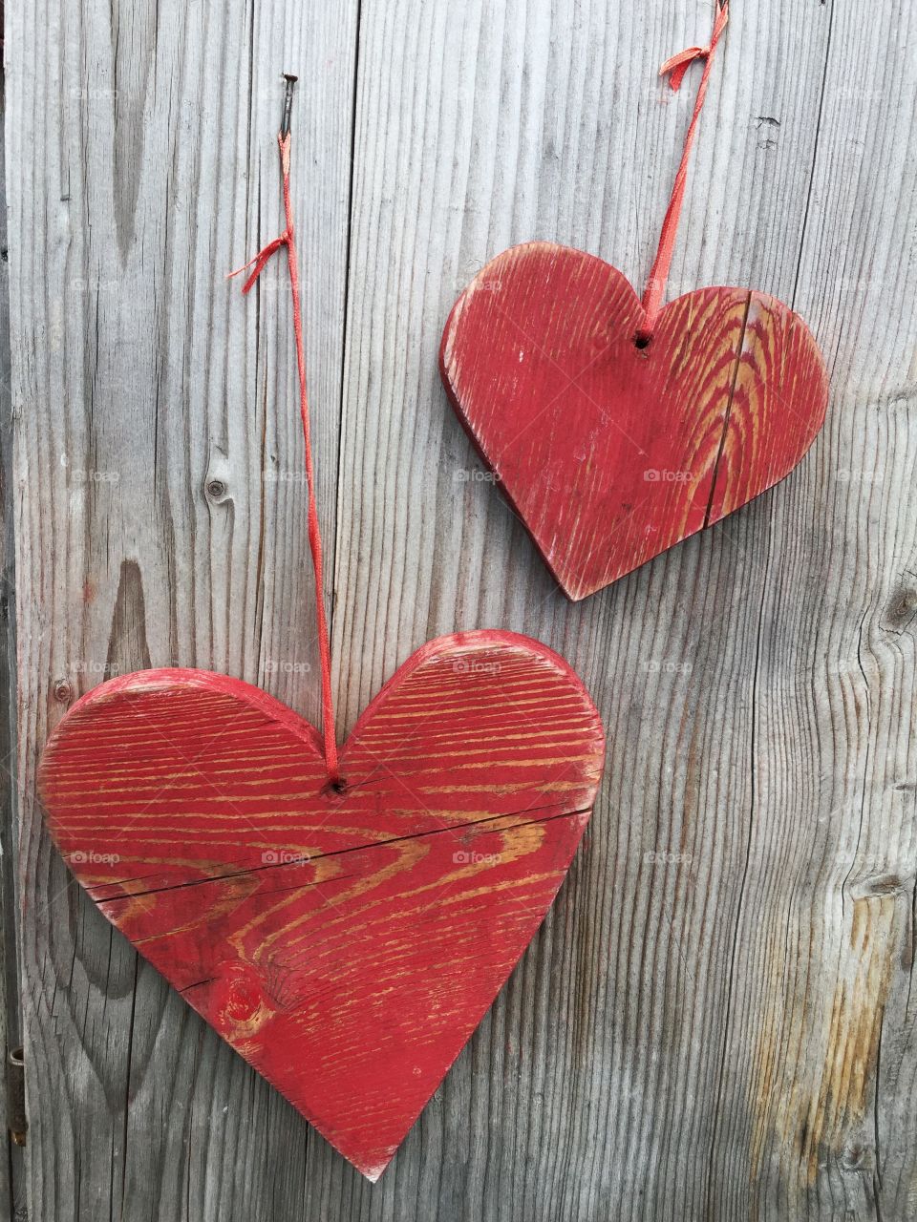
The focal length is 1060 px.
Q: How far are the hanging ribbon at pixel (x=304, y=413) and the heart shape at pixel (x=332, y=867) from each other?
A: Somewhere around 6.3 inches.
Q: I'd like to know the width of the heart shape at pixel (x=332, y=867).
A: I'd estimate 6.9 inches.
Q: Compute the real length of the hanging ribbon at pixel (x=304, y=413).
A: It's about 9.8 inches long.
